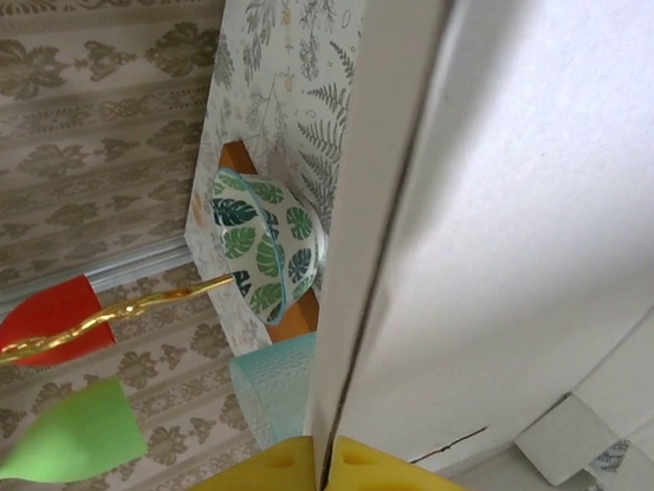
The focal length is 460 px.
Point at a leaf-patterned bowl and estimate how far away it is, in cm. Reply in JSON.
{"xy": [273, 236], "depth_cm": 29.6}
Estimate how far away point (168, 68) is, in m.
0.431
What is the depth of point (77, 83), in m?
0.402
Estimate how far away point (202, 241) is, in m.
0.710
